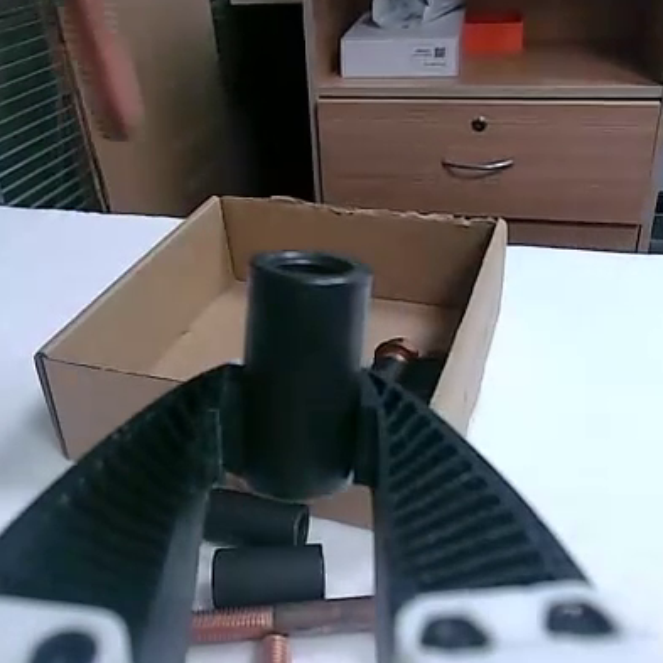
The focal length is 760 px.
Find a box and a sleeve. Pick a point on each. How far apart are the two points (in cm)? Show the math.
Box: pixel (130, 336), depth ≈ 33.8 cm
Sleeve: pixel (307, 353), depth ≈ 11.6 cm
Difference across the image ≈ 8.4 cm
Depth difference = 33.8 - 11.6 = 22.2 cm
Distance = sqrt(difference across the image^2 + depth difference^2) = sqrt(8.4^2 + 22.2^2) = 23.7 cm
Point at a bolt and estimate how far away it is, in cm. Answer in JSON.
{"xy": [275, 625], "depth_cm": 22.7}
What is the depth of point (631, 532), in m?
0.26
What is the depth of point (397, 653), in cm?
7.3
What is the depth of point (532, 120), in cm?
109.5
